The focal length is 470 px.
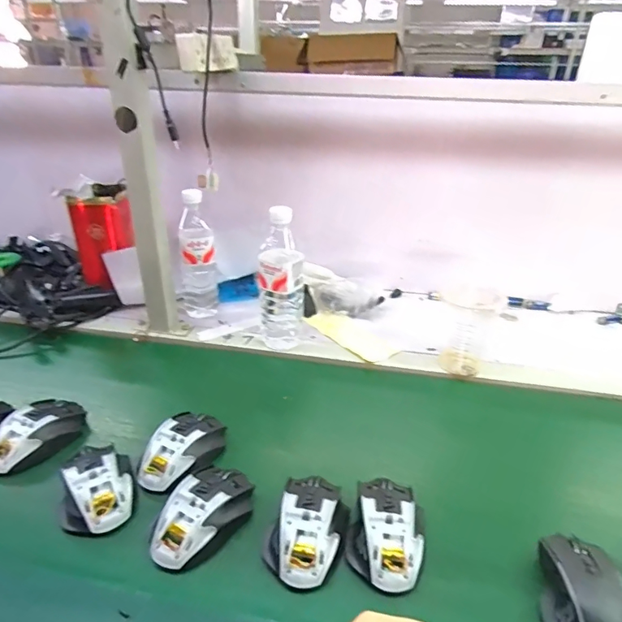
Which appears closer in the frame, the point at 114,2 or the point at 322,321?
the point at 114,2

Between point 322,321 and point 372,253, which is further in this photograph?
point 372,253

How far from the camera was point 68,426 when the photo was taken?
1.909 ft

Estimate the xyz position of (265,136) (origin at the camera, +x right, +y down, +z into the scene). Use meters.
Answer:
(-0.086, -0.326, 0.876)

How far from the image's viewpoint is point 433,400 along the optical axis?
0.784m

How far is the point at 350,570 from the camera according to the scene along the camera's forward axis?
443mm

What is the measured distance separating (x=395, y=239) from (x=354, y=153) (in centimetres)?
19.4

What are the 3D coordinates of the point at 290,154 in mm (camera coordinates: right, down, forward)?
(-40, -303, 906)

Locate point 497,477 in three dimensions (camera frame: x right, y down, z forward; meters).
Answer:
(0.301, 0.268, 0.753)

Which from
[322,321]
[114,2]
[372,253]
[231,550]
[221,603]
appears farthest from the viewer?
[372,253]

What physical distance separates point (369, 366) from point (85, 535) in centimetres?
44.8

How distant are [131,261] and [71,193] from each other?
15.5 cm

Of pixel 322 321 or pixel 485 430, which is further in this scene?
pixel 322 321

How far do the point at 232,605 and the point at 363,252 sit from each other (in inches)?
27.93

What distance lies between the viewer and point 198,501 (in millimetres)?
459

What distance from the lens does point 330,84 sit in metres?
0.922

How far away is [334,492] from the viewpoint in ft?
1.618

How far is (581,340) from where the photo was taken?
840mm

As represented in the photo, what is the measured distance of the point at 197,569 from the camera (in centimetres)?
43.2

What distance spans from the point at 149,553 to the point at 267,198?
0.677 meters

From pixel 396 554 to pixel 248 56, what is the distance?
3.086 feet

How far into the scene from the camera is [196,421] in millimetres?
562

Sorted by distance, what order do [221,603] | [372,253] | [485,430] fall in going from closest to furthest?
[221,603], [485,430], [372,253]
